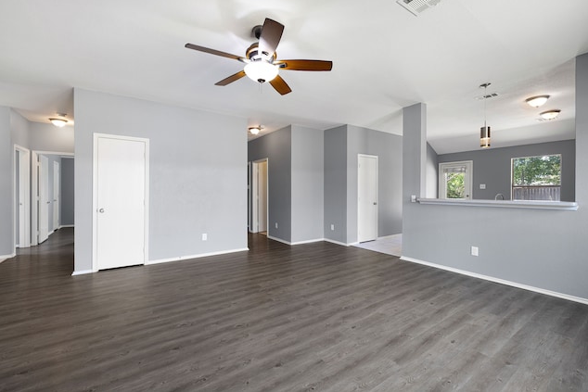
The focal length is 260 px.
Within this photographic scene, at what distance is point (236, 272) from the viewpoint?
3.89m

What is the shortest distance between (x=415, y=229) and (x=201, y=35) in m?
4.13

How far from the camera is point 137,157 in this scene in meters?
4.17

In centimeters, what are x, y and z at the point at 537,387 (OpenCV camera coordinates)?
(152, 120, 165)

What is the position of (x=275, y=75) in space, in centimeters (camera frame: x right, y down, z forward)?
(-17, -113, 246)

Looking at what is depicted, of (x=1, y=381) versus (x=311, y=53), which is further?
(x=311, y=53)

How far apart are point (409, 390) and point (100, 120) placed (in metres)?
4.80

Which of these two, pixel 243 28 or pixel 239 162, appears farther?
pixel 239 162

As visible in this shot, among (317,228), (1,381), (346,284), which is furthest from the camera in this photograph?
(317,228)

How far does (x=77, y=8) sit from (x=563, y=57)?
4.74m

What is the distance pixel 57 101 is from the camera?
4.27 m

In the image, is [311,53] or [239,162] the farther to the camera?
[239,162]

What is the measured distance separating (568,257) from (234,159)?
4.94m

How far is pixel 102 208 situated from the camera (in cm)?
392

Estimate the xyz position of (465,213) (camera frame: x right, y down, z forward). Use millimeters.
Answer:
(2516, 259, 3877)

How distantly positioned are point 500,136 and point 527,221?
4.57 m

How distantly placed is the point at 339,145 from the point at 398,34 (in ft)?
11.6

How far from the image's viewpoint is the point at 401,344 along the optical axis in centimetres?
210

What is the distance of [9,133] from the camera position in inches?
182

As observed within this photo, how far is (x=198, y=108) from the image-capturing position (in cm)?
465

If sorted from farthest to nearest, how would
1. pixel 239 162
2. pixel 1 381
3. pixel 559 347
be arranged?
pixel 239 162 → pixel 559 347 → pixel 1 381

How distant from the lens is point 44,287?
3.26 metres

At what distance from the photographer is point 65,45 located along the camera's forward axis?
2626 millimetres
